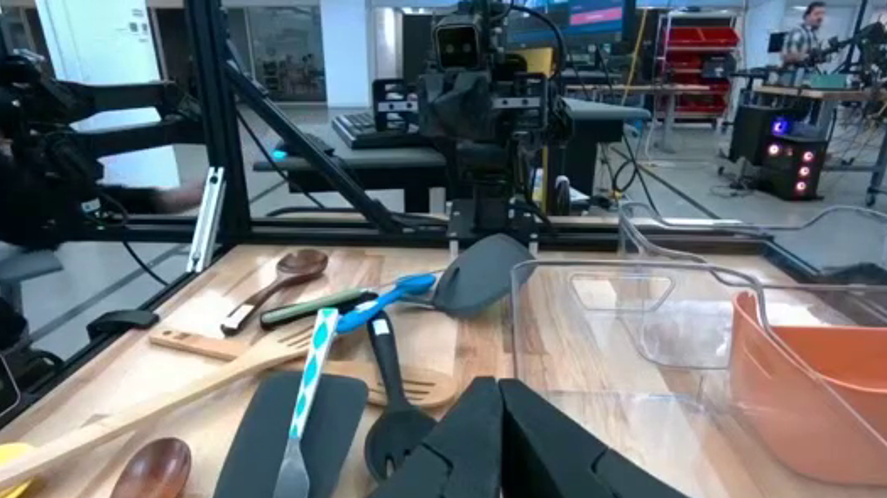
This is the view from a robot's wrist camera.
Query: would 7 inches of forward travel leave the gripper short of the black handle seen at 380,328
Yes or no?
Result: Yes
Query: The black handle seen at 380,328, left of the hand or right of it?
Result: left
